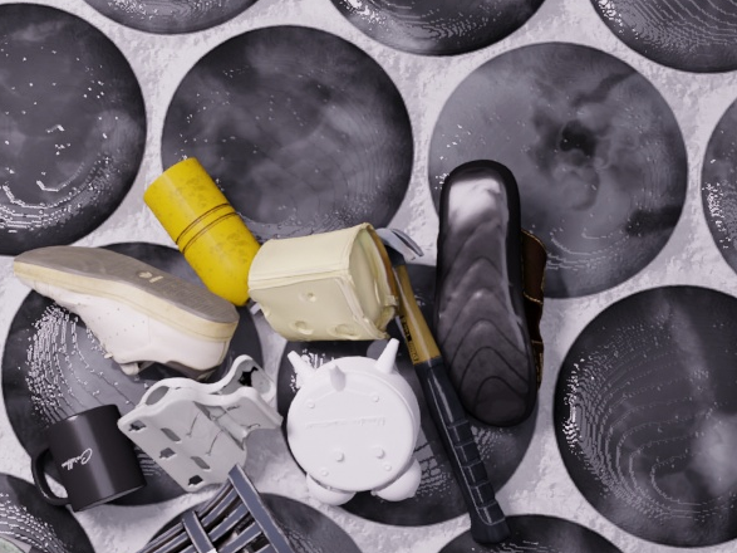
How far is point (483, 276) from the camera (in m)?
1.127
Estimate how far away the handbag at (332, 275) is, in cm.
112.3
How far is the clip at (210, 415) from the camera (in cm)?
113.0
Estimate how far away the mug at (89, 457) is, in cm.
115.5
